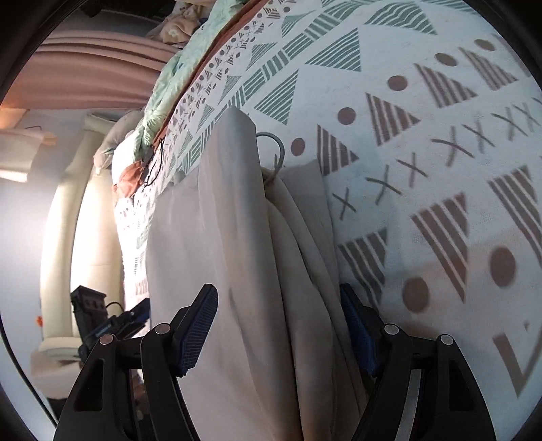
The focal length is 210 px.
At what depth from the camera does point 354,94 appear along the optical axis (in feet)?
0.352

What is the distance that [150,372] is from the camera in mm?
47

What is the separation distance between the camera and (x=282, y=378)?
7.6 cm

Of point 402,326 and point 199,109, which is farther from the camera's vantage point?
point 199,109

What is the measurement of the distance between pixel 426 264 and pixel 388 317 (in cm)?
2.9

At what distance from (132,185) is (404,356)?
1157 mm

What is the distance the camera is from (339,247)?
0.103 meters

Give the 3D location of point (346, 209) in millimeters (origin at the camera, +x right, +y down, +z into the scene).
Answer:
(37, -13, 104)

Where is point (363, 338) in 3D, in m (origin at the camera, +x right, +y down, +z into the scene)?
(0.036, 0.042, 0.071)

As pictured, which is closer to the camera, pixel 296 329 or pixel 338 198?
pixel 296 329

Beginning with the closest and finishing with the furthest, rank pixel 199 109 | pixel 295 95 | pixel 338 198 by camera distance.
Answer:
pixel 338 198 < pixel 295 95 < pixel 199 109

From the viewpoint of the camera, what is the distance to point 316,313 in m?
0.085

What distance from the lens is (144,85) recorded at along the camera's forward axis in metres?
1.000

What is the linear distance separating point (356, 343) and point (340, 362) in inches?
0.50

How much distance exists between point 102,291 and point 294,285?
135.8 cm

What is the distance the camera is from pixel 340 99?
11.6cm

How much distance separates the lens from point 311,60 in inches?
5.61
